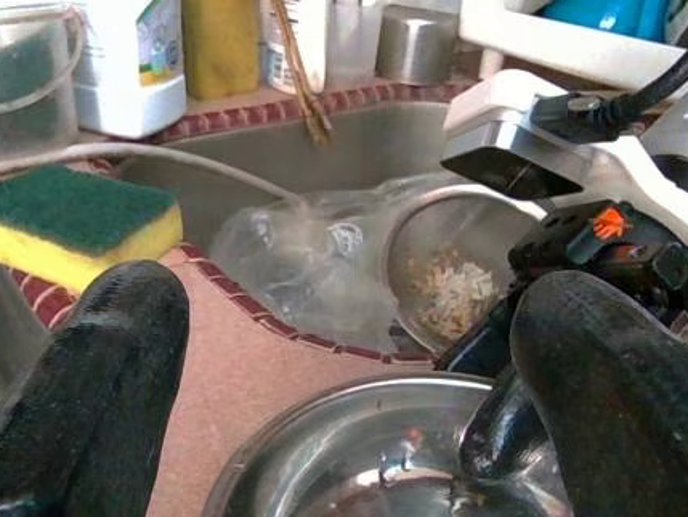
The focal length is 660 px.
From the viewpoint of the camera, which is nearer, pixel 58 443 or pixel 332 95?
pixel 58 443

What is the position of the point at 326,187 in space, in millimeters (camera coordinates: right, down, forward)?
(-18, -70, 626)

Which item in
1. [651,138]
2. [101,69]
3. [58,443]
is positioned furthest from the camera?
[101,69]

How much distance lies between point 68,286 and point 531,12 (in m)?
0.57

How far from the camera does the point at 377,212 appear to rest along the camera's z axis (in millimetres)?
587

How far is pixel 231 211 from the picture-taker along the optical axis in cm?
53.4

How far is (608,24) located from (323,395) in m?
0.56

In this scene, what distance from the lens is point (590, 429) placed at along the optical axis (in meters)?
0.08

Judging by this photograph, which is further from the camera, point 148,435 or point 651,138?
point 651,138

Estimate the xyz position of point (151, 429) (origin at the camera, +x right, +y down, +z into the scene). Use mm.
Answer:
(-25, 22, 82)

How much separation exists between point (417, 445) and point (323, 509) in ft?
0.13

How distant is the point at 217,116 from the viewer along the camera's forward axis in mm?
531

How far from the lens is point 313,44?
1.884 ft

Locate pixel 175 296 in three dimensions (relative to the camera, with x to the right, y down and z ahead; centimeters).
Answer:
(-2.5, 0.6, 9.6)

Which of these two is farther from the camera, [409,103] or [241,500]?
[409,103]

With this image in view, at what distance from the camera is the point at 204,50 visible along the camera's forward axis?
0.54 metres

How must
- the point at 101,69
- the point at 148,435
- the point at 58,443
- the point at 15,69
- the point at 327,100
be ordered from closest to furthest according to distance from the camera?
the point at 58,443
the point at 148,435
the point at 15,69
the point at 101,69
the point at 327,100

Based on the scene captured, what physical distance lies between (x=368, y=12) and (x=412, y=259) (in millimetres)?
237

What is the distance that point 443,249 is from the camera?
59.6 cm

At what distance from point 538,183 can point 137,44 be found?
31.2cm

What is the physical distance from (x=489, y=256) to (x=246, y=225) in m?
0.23

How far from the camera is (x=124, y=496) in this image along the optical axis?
7.2cm

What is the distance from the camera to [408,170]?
68.7 centimetres
